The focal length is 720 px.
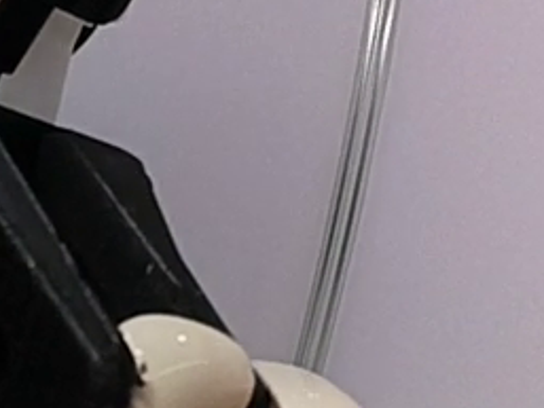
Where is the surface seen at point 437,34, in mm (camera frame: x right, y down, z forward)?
(212, -213, 886)

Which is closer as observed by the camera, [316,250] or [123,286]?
[123,286]

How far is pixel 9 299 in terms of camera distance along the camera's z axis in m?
0.08

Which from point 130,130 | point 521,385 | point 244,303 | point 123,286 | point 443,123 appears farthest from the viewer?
point 244,303

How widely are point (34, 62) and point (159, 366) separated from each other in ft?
0.33

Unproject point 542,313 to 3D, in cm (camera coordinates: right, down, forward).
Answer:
(28.5, 10.9, 71.4)

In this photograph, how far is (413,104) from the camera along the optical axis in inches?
35.79

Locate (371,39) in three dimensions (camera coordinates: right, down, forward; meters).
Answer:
(0.137, -0.221, 0.953)

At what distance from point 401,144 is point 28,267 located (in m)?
0.86

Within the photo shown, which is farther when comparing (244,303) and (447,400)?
(244,303)

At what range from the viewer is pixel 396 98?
3.065 ft

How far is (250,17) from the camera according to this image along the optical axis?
0.86 meters

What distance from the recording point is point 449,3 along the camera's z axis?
874 mm

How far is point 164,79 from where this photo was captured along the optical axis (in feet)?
2.64

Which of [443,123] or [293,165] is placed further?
[293,165]

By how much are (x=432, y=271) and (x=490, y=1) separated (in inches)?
12.98

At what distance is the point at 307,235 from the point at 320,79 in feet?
0.68

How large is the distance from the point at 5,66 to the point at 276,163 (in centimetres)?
77.5

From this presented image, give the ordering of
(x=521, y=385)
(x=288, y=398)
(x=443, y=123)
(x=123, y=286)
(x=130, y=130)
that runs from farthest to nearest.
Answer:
(x=443, y=123)
(x=130, y=130)
(x=521, y=385)
(x=123, y=286)
(x=288, y=398)

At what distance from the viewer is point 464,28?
0.85m

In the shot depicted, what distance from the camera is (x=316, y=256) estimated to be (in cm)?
98.2

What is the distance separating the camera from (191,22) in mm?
811

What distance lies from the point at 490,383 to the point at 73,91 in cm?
55.1
